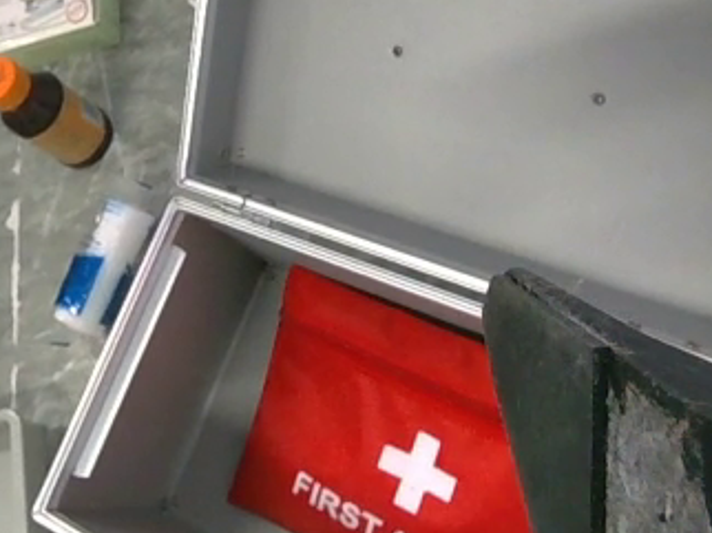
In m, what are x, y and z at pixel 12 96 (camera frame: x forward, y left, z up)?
(0.481, 0.200, 0.098)

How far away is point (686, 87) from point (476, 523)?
0.678ft

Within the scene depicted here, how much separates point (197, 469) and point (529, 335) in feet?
1.265

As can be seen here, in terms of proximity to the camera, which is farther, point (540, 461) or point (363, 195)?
point (363, 195)

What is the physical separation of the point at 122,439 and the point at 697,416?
36.4 centimetres

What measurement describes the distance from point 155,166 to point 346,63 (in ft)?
0.677

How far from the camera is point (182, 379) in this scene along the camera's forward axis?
45.6 centimetres

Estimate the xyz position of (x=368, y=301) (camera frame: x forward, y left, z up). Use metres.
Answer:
(0.429, -0.005, -0.017)

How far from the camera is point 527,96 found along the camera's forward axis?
14.11 inches

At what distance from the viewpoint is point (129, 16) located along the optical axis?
58.4 cm

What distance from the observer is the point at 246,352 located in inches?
19.49

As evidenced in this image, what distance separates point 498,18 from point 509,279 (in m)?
0.234

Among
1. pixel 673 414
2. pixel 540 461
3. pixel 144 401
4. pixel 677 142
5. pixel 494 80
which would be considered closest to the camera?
pixel 673 414

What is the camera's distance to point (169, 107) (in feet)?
1.830

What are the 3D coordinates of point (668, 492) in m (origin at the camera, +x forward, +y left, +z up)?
(0.094, -0.031, -0.022)

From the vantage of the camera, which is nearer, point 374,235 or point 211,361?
point 374,235

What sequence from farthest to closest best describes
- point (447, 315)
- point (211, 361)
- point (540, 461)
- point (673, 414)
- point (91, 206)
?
point (91, 206) > point (211, 361) > point (447, 315) > point (540, 461) > point (673, 414)

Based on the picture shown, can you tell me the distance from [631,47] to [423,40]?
0.084 meters

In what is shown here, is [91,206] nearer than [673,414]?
No

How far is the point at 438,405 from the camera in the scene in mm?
411

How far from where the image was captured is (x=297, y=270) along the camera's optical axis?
442 millimetres

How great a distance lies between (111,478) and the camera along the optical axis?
42.1cm

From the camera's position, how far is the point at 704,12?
12.54 inches
